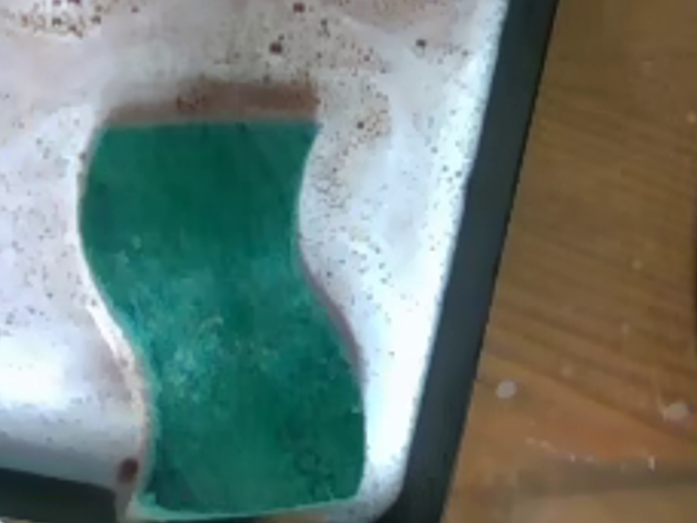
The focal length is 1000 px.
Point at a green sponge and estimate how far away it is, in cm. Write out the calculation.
Pixel: (227, 316)
Edges: (187, 124), (257, 516)
Span in pixels = sqrt((257 - 187)**2 + (516 - 124)**2) = 398 px
True span ~ 11.3 cm
Depth = focal length * true span / span in pixels = 1000 * 11.3 / 398 = 28.4 cm
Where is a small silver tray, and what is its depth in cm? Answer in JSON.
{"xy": [515, 105], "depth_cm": 31.5}
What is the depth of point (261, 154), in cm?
29.9
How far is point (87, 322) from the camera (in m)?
0.298
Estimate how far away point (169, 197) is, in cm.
28.7
